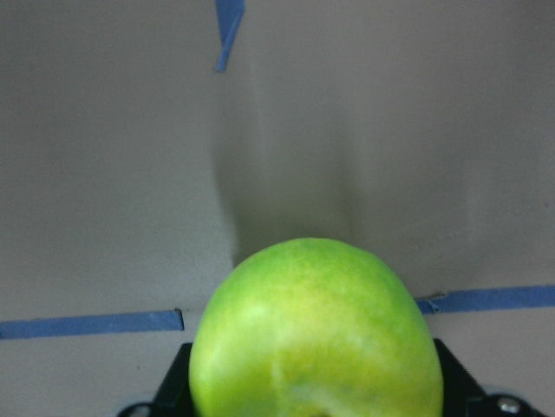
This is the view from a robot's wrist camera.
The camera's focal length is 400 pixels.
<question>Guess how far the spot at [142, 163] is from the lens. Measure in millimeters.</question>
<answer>158 millimeters</answer>
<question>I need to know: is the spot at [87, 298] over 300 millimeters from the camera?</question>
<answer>no</answer>
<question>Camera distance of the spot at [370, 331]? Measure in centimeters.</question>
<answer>11.9 centimeters</answer>
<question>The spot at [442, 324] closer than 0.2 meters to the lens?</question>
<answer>yes</answer>
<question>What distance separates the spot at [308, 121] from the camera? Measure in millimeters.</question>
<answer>146 millimeters</answer>
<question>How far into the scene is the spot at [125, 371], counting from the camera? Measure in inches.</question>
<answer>7.6 inches</answer>
